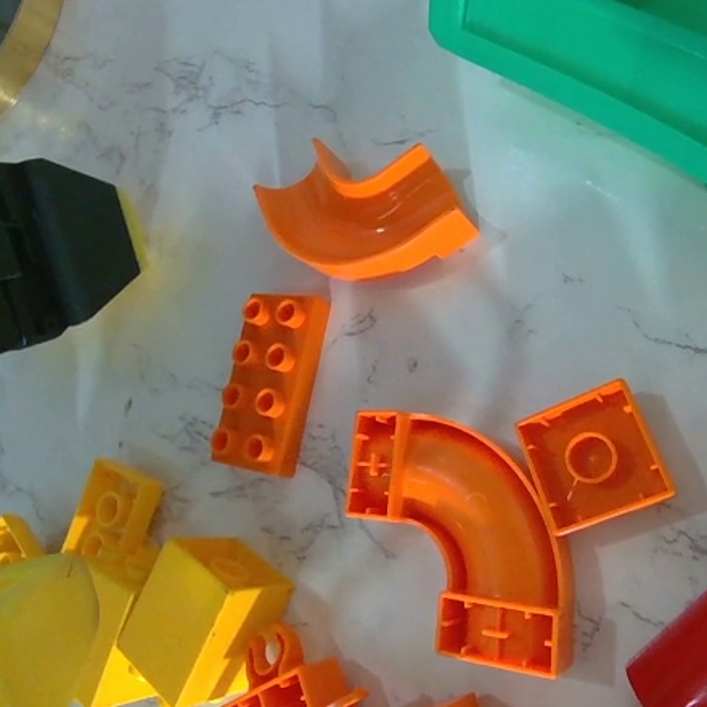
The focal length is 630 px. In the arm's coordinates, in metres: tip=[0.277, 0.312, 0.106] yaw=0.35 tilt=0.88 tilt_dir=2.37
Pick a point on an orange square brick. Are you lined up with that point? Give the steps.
Orange square brick: pixel (590, 452)
Going straight down, the gripper lands at: (555, 584)
Error right in the picture ≈ 0.011 m
Error up in the picture ≈ 0.033 m
Picture right, in the arm's axes = (cos(yaw), sin(yaw)) = (cos(0.35), sin(0.35)) = (0.939, 0.343)
Picture up, in the arm's axes = (-sin(yaw), cos(yaw)) = (-0.343, 0.939)
Move = error right × picture right + error up × picture up = 0.011 × (0.939, 0.343) + 0.033 × (-0.343, 0.939) = (-0.001, 0.035) m
Target = tip + move = (0.277, 0.312) + (-0.001, 0.035) = (0.276, 0.347) m
Length of the move = √((-0.001)² + 0.035²) = 0.035 m
Lined up (within 0.02 m)? 0.035 ≥ 0.02, so no
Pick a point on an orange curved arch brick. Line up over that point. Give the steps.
Orange curved arch brick: pixel (383, 224)
Going straight down, the gripper lands at: (555, 584)
Error right in the picture ≈ -0.048 m
Error up in the picture ≈ 0.113 m
Picture right, in the arm's axes = (cos(yaw), sin(yaw)) = (cos(0.35), sin(0.35)) = (0.939, 0.343)
Picture up, in the arm's axes = (-sin(yaw), cos(yaw)) = (-0.343, 0.939)
Move = error right × picture right + error up × picture up = -0.048 × (0.939, 0.343) + 0.113 × (-0.343, 0.939) = (-0.084, 0.090) m
Target = tip + move = (0.277, 0.312) + (-0.084, 0.090) = (0.193, 0.402) m
Length of the move = √((-0.084)² + 0.090²) = 0.123 m
Lined up already (within 0.02 m)? 0.123 ≥ 0.02, so no
